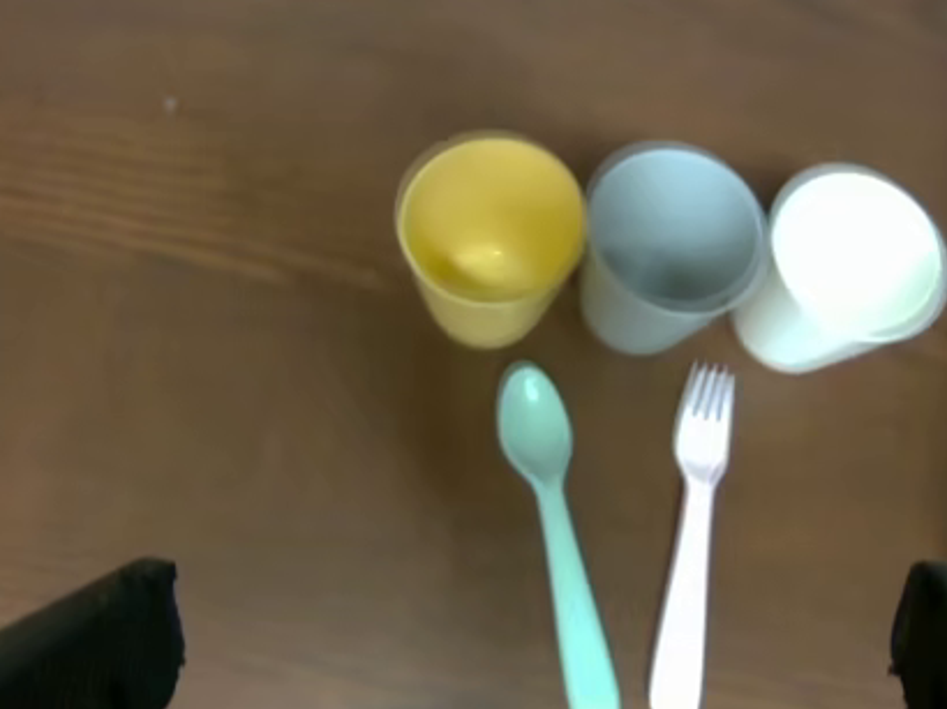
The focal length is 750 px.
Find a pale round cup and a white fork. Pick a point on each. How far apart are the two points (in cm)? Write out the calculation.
Pale round cup: at (858, 269), depth ≈ 33.5 cm
White fork: at (703, 416), depth ≈ 36.8 cm
Difference across the image ≈ 9.3 cm
Depth difference = 36.8 - 33.5 = 3.3 cm
Total distance = √(difference across the image² + depth difference²) = √(9.3² + 3.3²) = 9.9 cm
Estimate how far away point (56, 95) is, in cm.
39.8
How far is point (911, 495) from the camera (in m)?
0.368
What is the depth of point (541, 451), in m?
0.350
